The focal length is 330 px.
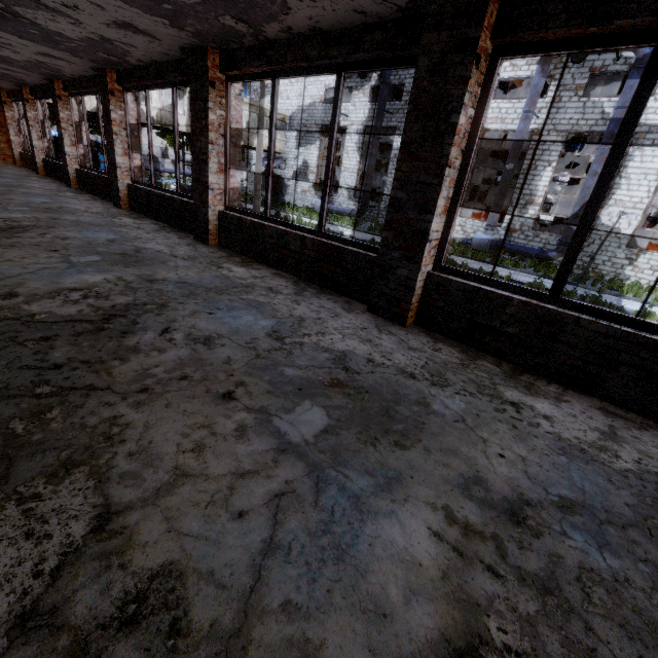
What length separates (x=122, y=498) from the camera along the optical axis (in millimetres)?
1573

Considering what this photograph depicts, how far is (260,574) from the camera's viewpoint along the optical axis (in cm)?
136

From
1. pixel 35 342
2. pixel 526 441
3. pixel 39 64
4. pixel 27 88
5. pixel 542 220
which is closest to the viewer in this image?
pixel 526 441

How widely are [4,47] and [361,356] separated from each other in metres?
11.0

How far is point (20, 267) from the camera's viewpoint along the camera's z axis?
4078 mm

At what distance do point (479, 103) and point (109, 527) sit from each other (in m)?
4.43

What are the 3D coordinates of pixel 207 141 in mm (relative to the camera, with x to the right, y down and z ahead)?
(-2178, -3355, 5883)

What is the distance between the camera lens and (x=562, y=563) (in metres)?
1.59

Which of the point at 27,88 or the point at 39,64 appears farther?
the point at 27,88

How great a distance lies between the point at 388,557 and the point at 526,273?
693 inches

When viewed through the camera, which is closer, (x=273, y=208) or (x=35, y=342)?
(x=35, y=342)

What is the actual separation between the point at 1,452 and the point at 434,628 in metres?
2.21

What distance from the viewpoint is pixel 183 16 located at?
4355 mm

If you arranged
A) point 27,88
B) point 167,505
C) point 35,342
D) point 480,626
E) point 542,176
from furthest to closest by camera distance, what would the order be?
point 542,176
point 27,88
point 35,342
point 167,505
point 480,626

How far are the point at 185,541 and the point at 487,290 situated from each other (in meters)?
3.43

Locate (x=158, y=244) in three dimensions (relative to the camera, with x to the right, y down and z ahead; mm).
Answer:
(-3180, -1585, 6148)

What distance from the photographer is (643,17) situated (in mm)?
2430

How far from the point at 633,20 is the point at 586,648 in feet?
13.0

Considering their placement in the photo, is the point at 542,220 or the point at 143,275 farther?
the point at 542,220

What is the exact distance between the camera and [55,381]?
226 cm

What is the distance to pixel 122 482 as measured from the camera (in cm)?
165

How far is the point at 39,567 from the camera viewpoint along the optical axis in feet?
4.18

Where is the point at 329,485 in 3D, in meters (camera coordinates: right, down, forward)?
(0.00, 0.86, 1.80)
